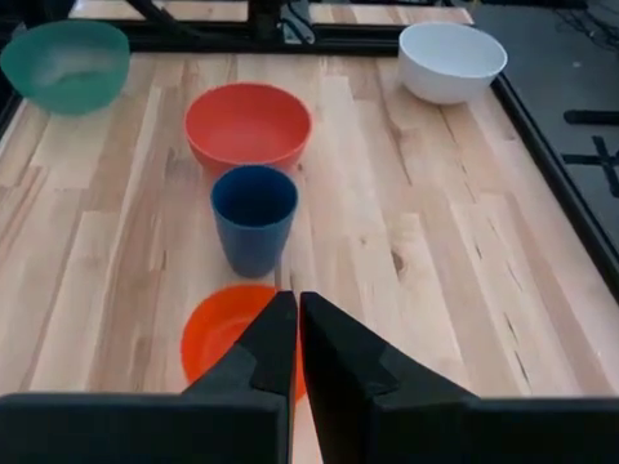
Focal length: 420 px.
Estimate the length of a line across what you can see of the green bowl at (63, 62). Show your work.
Physical size ≈ 16.6 cm
Opposite edges: (1, 67), (128, 67)
Apparent size = 128 - 1 = 127 px
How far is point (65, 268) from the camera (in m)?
0.442
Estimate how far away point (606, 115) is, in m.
2.282
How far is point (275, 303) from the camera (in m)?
0.097
